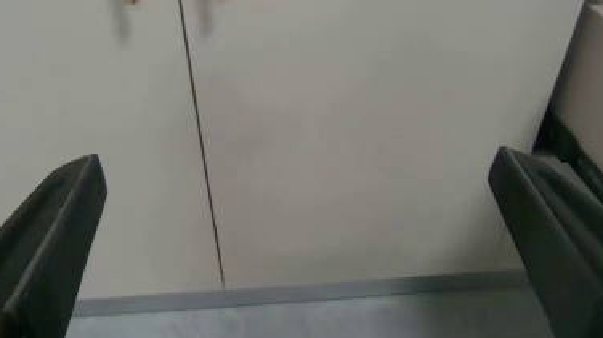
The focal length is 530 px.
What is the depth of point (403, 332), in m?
0.820
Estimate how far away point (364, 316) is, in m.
0.840
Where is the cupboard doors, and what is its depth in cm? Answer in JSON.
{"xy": [360, 88], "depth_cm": 55.9}
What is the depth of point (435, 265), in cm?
76.4
